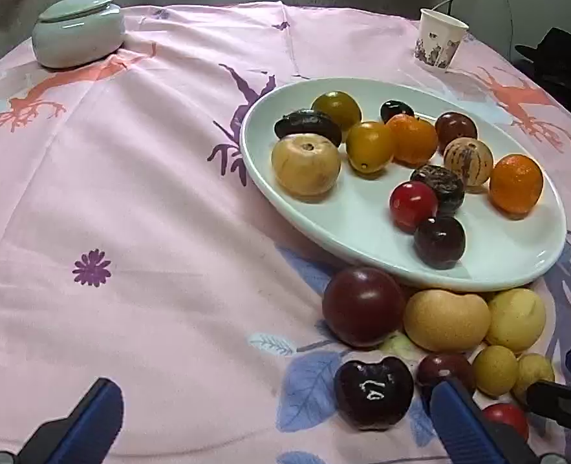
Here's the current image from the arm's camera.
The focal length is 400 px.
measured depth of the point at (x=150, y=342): 18.7 centimetres
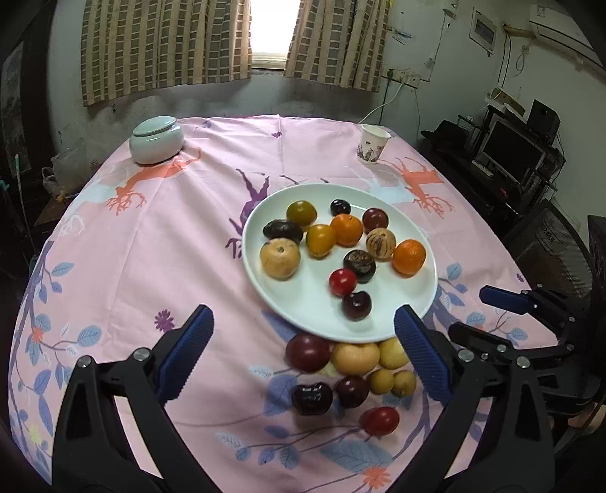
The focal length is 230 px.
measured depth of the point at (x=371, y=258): 27.9 centimetres
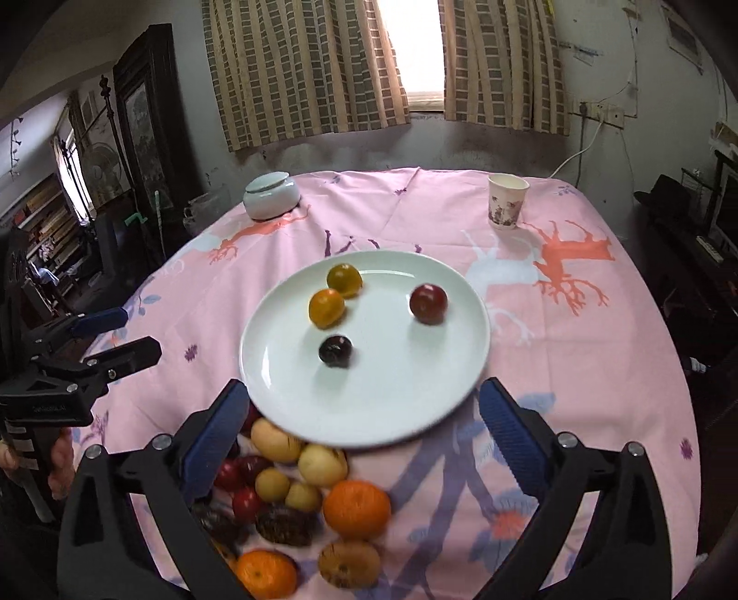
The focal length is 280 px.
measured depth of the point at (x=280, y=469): 20.6 centimetres
